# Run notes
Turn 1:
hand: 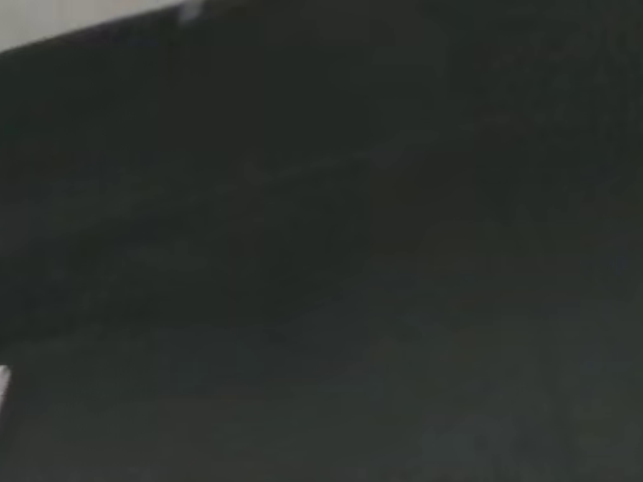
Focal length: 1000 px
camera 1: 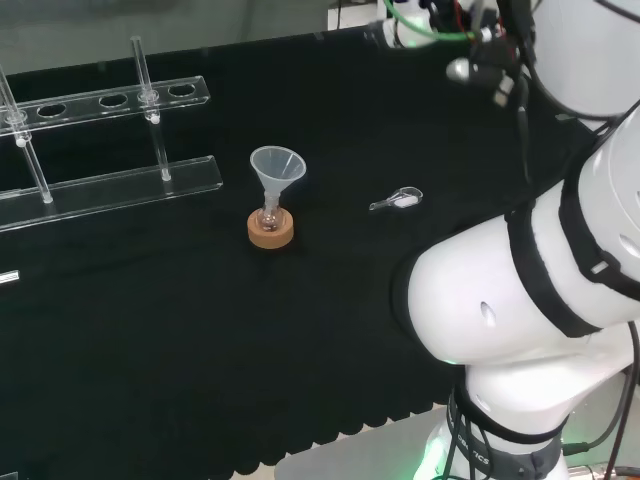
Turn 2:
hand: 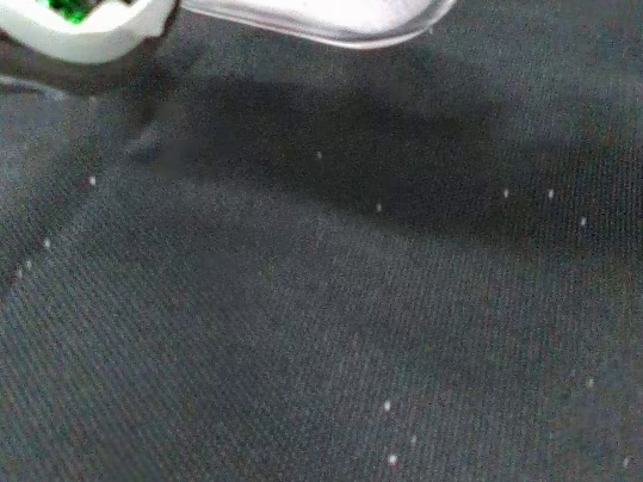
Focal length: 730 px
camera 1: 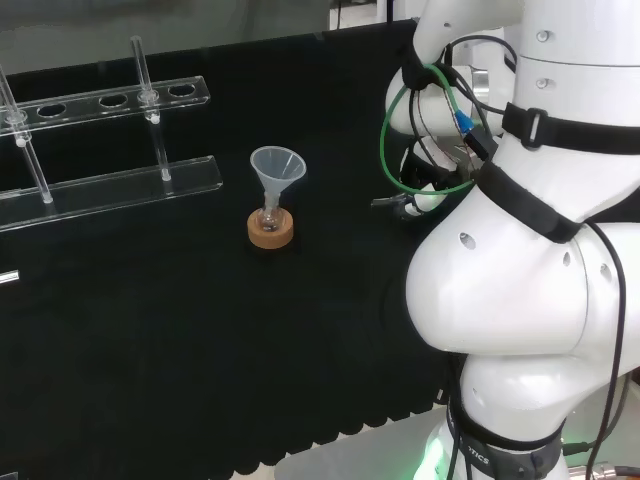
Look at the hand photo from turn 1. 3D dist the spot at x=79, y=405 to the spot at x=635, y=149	34.8 centimeters
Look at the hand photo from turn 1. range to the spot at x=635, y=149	59.6 centimeters
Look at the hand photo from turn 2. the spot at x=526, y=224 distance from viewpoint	11.2 centimeters
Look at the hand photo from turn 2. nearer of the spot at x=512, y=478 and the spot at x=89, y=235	the spot at x=512, y=478
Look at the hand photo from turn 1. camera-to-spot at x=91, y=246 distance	66.3 centimeters
